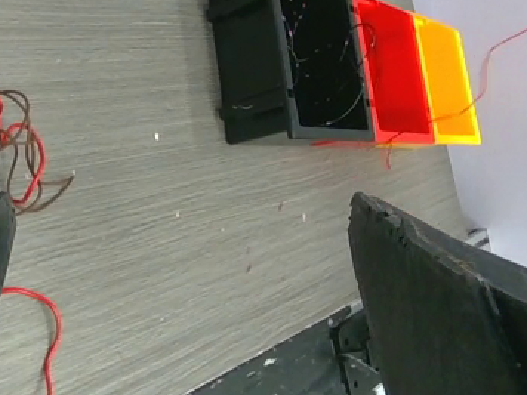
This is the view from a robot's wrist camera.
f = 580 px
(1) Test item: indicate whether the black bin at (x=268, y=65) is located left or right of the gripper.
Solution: right
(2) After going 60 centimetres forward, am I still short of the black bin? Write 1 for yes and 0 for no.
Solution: 0
